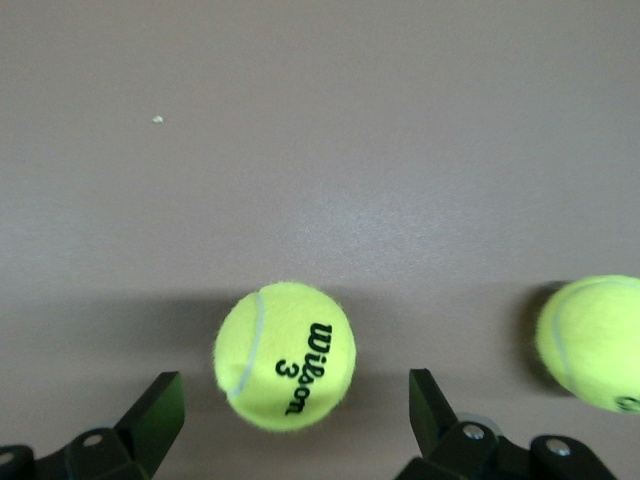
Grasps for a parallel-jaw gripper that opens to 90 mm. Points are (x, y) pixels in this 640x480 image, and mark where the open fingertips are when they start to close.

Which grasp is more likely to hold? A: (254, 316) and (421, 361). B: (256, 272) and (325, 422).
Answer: B

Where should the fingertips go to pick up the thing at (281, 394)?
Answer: [[203, 318], [370, 378]]

